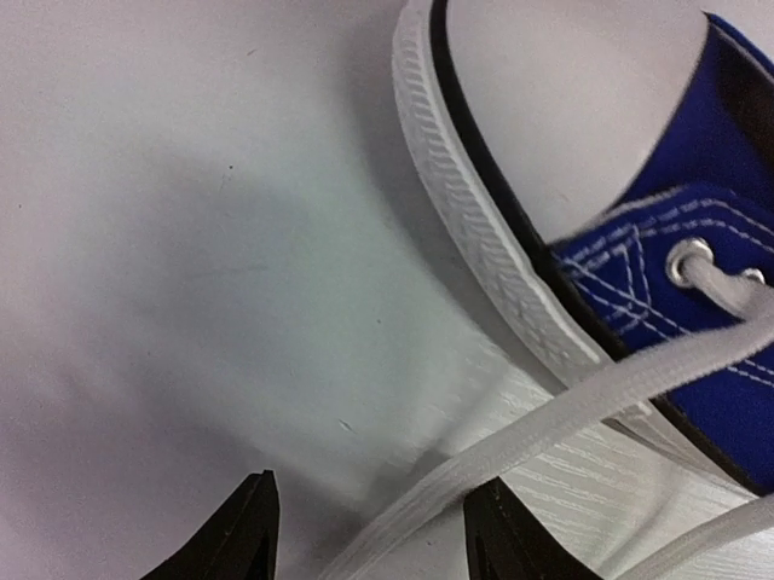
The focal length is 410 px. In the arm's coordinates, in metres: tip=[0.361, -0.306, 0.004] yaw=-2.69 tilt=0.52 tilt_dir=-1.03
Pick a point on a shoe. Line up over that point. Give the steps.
Shoe: pixel (589, 139)
Going straight down, the gripper lands at: (378, 484)
Gap right in the picture ≈ 0.037 m
Gap up in the picture ≈ 0.072 m
Picture right, in the arm's axes = (cos(yaw), sin(yaw)) = (cos(-2.69), sin(-2.69)) = (-0.900, -0.436)
Picture up, in the arm's axes = (-sin(yaw), cos(yaw)) = (0.436, -0.900)
Move = gap right * picture right + gap up * picture up = 0.037 * (-0.900, -0.436) + 0.072 * (0.436, -0.900) = (-0.002, -0.081) m
New position = tip + move = (0.361, -0.306) + (-0.002, -0.081) = (0.359, -0.387) m
Length of the move = sqrt((-0.002)^2 + (-0.081)^2) = 0.081 m
Already lined up (within 0.02 m)? 0.081 >= 0.02, so no
